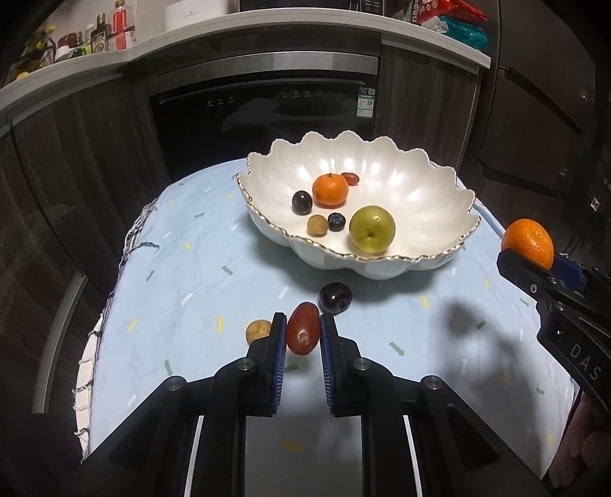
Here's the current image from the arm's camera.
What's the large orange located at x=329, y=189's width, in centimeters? It measures about 4.5 cm.
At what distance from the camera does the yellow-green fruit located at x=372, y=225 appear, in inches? 8.4 in from the camera.
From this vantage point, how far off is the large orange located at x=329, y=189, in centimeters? About 27.8 cm.
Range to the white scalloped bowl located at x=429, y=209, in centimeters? 27.7 cm.
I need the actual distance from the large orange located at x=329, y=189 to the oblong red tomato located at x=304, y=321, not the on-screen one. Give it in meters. Close to 0.205 m.
